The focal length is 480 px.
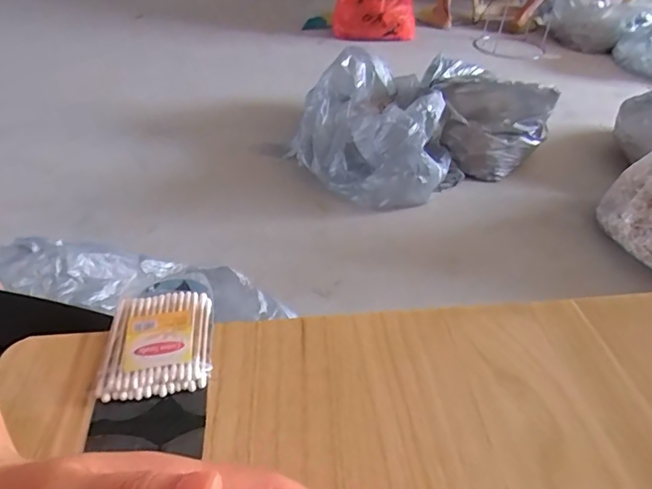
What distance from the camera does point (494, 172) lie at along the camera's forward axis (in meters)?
1.39

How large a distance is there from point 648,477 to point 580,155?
5.326ft

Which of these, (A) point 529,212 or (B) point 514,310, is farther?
(A) point 529,212

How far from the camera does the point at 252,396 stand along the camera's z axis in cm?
28.4

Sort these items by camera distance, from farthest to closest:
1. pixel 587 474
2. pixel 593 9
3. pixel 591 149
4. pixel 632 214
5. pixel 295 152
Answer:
1. pixel 593 9
2. pixel 591 149
3. pixel 295 152
4. pixel 632 214
5. pixel 587 474

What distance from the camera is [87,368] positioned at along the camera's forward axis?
0.29 meters

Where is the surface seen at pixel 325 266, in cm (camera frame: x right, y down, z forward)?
(-0.1, 5.1, 114.8)

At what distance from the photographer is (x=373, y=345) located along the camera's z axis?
1.042ft

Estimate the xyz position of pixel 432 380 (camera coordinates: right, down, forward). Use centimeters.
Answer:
(6.5, 8.3, 29.7)

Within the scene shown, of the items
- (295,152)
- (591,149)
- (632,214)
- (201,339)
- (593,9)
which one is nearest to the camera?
(201,339)

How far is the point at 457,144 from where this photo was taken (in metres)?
1.42

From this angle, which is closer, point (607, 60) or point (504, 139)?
point (504, 139)

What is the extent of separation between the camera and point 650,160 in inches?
45.38

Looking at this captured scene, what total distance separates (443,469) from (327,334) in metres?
0.11

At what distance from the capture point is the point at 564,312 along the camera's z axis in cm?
34.4

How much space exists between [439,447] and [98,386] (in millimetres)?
197

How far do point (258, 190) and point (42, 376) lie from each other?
1164mm

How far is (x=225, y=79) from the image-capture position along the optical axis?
86.81 inches

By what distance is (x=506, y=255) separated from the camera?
4.077 ft

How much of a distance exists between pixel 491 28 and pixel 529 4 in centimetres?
28.2

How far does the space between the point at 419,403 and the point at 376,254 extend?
3.057 ft

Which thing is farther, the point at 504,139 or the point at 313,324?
the point at 504,139

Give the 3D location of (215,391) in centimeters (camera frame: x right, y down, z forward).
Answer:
(-6.5, 8.7, 28.6)
